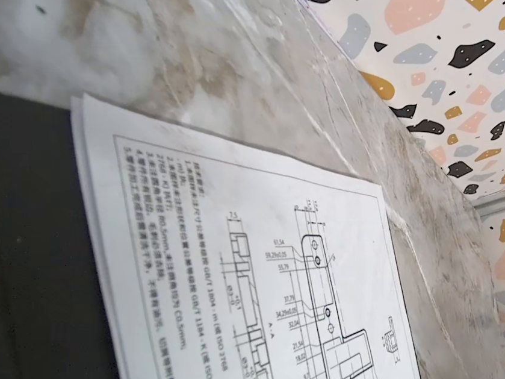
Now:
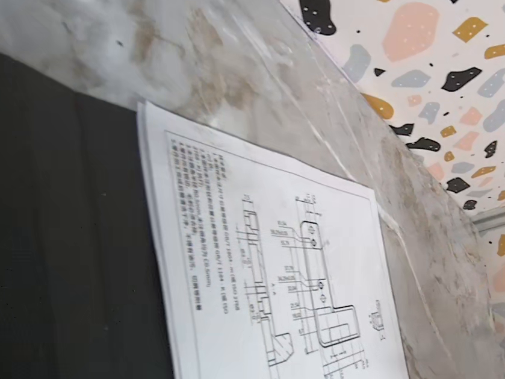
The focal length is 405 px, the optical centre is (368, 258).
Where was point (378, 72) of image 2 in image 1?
[379, 47]
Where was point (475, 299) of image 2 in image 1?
[481, 291]
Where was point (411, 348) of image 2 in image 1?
[424, 363]
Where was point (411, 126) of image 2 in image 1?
[413, 108]
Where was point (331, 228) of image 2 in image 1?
[336, 239]
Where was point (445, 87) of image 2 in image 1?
[453, 62]
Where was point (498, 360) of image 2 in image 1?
[502, 351]
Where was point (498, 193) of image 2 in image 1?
[501, 176]
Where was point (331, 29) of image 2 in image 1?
out of view
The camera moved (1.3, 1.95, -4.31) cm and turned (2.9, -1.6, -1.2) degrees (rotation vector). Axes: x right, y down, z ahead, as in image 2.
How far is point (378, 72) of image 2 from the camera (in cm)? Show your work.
Match in image 1: (379, 47)
Lens distortion: small, but non-square pixels can throw off triangulation
Estimated depth ≈ 40.8 cm
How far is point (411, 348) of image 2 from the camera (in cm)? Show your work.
Match in image 1: (424, 363)
Lens distortion: small, but non-square pixels can throw off triangulation
Estimated depth ≈ 35.1 cm
